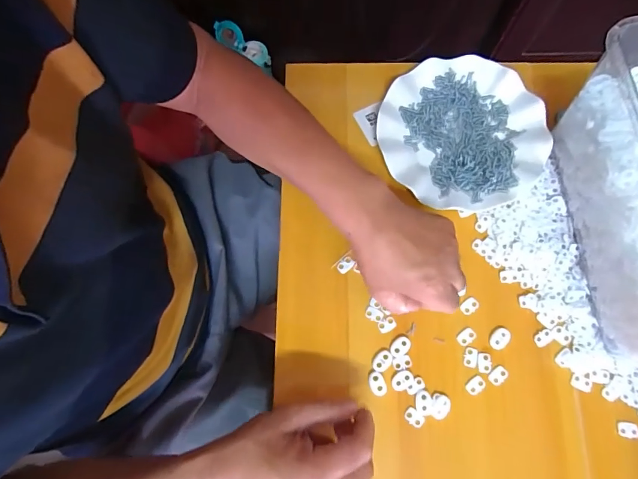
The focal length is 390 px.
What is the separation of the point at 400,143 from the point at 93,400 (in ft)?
1.296

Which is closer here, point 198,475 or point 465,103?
point 198,475

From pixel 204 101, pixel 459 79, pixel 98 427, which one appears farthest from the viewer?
pixel 459 79

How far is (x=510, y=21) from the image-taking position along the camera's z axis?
30.49 inches

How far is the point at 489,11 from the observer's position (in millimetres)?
784

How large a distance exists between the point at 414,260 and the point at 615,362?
24.2cm

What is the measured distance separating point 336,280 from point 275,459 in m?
0.182

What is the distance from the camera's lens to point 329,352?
39.7 cm

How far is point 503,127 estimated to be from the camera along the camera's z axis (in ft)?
1.476

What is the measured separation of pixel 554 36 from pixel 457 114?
0.496 metres

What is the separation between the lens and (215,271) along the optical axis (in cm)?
47.2

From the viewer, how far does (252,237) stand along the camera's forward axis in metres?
0.529

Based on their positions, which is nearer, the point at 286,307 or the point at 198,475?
the point at 198,475

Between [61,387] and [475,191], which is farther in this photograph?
[475,191]

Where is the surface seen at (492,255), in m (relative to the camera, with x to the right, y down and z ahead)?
(0.185, 0.017, 0.417)

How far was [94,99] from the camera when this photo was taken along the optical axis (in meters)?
0.277

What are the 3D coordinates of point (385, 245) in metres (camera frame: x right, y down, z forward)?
(0.057, 0.005, 0.334)

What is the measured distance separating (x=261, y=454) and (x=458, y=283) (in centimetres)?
21.8

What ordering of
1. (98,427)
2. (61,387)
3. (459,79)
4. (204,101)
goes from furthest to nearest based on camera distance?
1. (459,79)
2. (98,427)
3. (204,101)
4. (61,387)

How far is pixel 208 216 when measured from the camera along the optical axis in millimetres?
486

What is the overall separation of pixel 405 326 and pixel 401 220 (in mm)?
126

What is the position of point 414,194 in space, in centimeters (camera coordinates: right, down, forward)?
(10.1, -4.8, 41.3)

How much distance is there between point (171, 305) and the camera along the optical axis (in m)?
0.383
